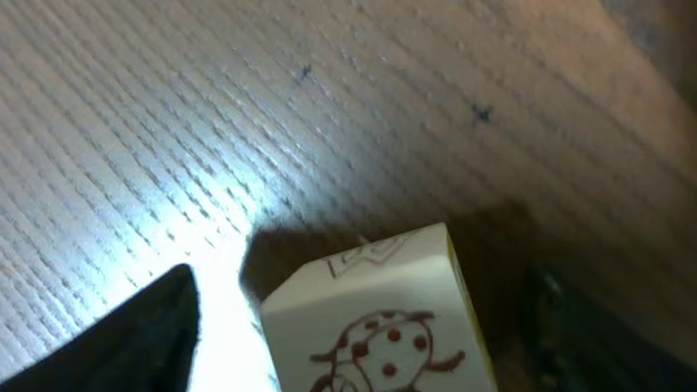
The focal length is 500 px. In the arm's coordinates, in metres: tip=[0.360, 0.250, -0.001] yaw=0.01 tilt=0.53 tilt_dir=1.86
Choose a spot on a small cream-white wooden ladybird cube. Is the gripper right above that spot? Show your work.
Small cream-white wooden ladybird cube: at (374, 338)
Where the gripper would land: (349, 306)
Error right in the picture ≈ 0.007 m
Error up in the picture ≈ 0.002 m
Picture right, in the arm's axes = (cos(yaw), sin(yaw)) = (cos(0.01), sin(0.01)) = (1.000, 0.010)
Picture up, in the arm's axes = (-sin(yaw), cos(yaw)) = (-0.010, 1.000)
Move = error right × picture right + error up × picture up = 0.007 × (1.000, 0.010) + 0.002 × (-0.010, 1.000) = (0.007, 0.002) m
New position = tip + move = (0.360, 0.250) + (0.007, 0.002) = (0.367, 0.252) m
Length of the move = √(0.007² + 0.002²) = 0.007 m
Lined up (within 0.02 m)? 0.007 < 0.02, so yes
